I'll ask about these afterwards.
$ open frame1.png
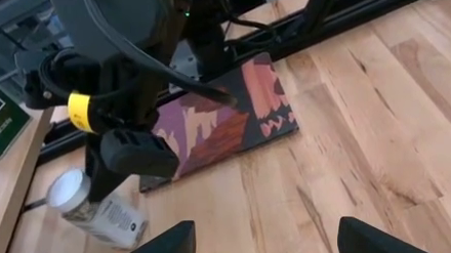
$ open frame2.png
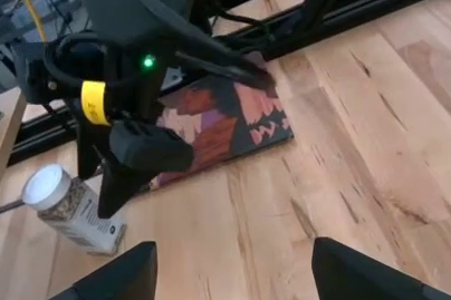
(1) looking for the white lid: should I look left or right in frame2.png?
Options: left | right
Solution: left
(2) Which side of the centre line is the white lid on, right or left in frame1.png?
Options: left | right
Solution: left
